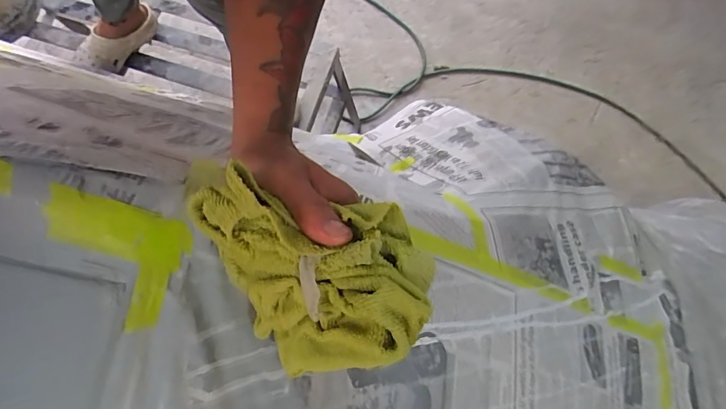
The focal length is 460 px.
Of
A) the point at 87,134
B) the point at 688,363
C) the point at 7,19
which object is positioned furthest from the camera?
the point at 7,19

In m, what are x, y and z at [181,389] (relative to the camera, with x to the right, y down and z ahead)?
(-0.113, 0.115, 0.287)

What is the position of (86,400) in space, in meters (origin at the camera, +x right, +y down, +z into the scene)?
(-0.158, 0.112, 0.263)

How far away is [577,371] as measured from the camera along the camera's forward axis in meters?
0.483

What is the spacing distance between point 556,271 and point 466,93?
4.359 ft

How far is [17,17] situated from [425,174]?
1.162 m

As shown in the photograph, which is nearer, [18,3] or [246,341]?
[246,341]

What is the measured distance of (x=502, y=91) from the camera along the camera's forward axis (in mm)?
1784

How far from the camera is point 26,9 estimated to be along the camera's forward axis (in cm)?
115.1

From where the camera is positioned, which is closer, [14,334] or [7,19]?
[14,334]

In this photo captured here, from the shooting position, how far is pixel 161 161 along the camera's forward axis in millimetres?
340

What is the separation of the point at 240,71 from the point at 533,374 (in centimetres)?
37.9

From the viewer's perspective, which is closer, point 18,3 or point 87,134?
point 87,134

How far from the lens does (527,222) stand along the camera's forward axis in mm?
516

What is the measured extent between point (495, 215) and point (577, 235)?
0.146 meters

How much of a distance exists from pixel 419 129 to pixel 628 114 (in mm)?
1508

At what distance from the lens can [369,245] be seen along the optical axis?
0.237 m

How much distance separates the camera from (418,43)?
71.31 inches

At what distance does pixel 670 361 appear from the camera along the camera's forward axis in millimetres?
585

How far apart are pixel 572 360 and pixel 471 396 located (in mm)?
156

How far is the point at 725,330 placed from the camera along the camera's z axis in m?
0.640

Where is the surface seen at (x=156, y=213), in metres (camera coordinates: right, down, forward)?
(-0.138, 0.006, 0.309)

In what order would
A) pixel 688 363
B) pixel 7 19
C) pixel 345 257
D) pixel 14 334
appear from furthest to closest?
pixel 7 19 > pixel 688 363 > pixel 14 334 > pixel 345 257
